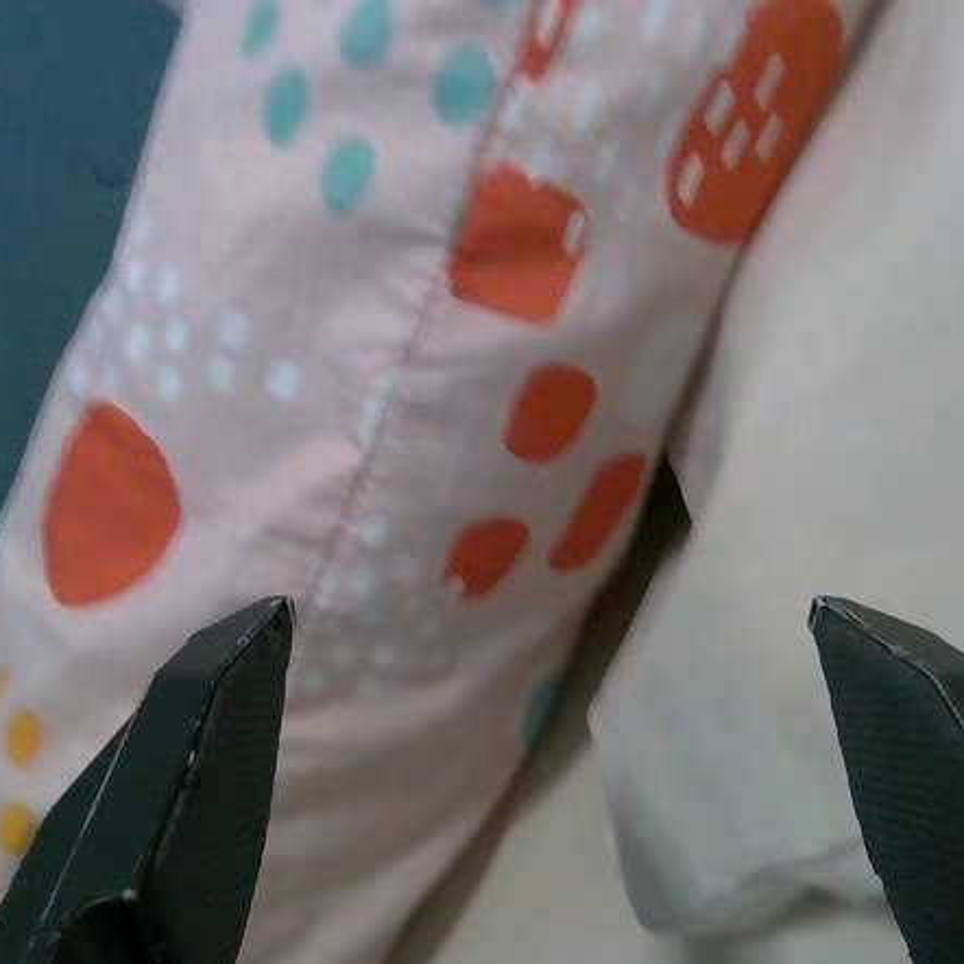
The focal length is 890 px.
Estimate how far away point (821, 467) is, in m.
0.152
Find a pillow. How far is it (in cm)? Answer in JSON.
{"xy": [384, 347], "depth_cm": 18.3}
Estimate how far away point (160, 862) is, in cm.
6.7
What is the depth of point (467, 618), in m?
0.207
